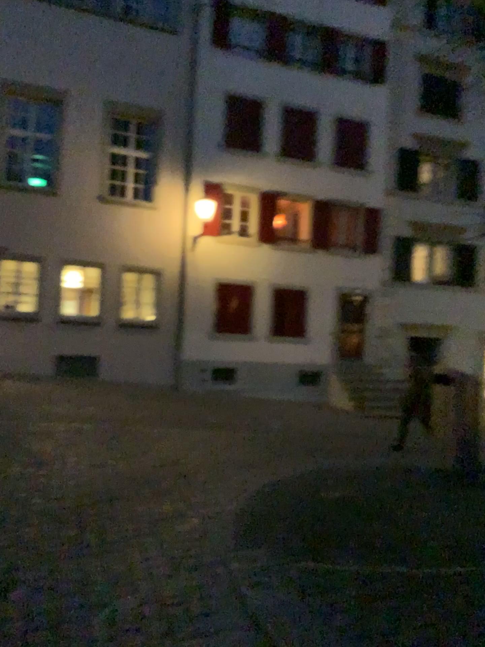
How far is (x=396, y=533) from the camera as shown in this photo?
3744mm

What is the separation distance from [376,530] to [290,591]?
1.31m

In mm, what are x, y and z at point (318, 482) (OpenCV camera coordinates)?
(684, 1481, 4840)

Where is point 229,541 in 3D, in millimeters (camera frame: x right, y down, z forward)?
(-75, 1438, 3482)

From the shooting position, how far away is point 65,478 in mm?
4594

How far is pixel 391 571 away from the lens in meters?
3.04

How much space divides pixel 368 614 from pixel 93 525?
6.43ft

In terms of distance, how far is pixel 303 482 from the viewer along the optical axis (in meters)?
4.77

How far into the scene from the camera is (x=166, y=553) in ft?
10.7

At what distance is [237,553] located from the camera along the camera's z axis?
3.24 m

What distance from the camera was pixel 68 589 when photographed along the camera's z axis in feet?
8.97

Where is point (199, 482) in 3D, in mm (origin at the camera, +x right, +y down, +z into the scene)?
(-375, 1485, 4852)

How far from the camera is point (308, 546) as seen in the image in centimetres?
337

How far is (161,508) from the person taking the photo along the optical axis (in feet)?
13.6
